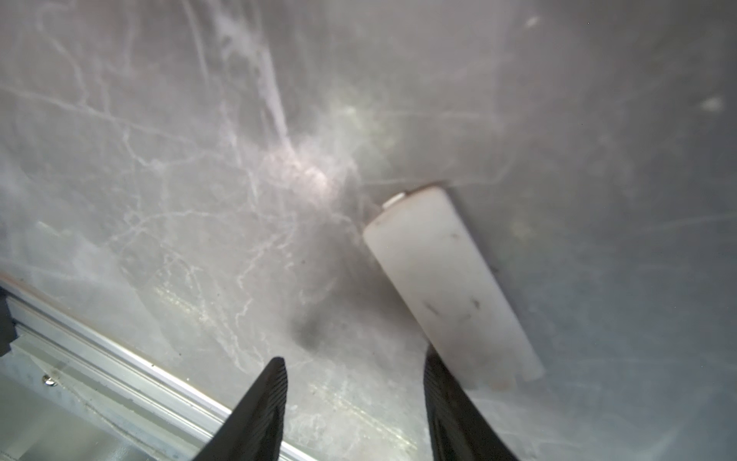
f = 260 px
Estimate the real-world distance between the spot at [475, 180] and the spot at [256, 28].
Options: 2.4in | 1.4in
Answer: 2.4in
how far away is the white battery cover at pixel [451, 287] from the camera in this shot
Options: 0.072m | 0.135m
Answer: 0.072m
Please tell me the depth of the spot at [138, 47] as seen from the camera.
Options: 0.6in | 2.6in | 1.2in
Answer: 2.6in
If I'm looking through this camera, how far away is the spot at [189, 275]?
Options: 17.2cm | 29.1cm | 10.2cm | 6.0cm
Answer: 10.2cm
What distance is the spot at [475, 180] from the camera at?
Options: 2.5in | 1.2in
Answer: 2.5in
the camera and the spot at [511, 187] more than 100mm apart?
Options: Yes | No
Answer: No
